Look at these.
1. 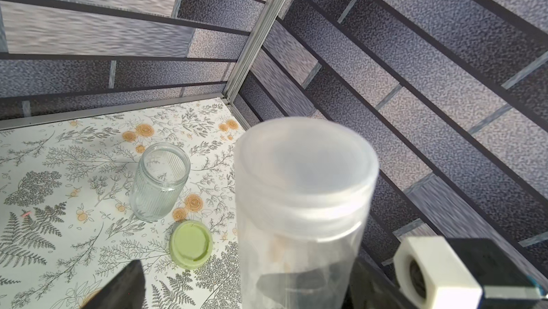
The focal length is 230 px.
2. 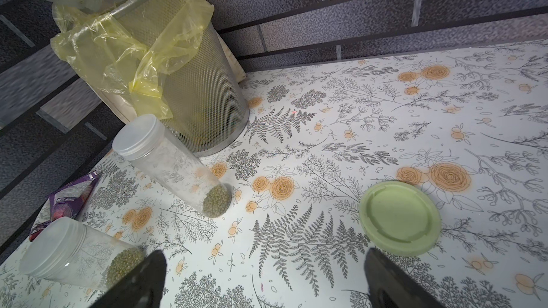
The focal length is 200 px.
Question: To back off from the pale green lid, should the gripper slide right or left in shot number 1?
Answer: right

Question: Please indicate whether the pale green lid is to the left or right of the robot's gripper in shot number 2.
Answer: right

